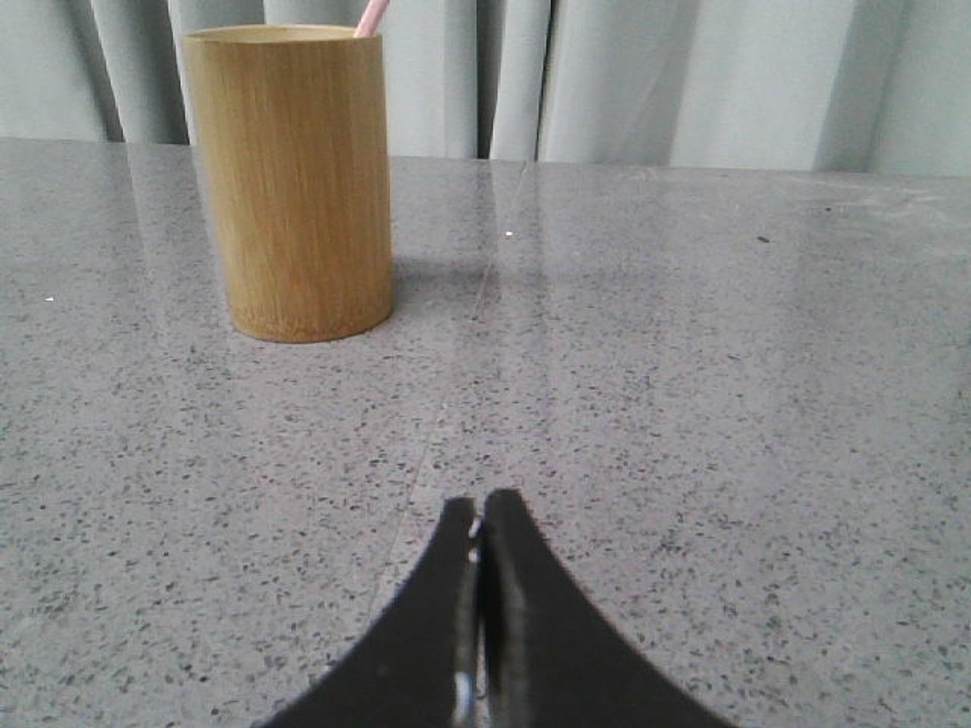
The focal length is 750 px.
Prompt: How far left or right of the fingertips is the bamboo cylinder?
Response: About 8.0 cm to the left, I think.

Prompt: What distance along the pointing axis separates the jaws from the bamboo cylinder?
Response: Looks like 21.1 cm.

